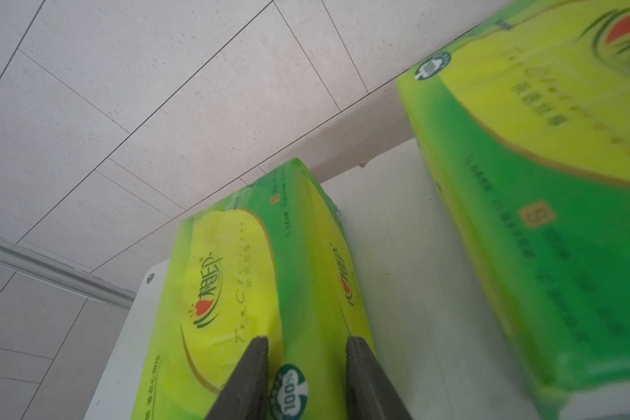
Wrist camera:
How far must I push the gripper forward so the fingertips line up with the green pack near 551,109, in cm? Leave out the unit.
1.9
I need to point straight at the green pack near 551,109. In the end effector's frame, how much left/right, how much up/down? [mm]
right by 72; up by 74
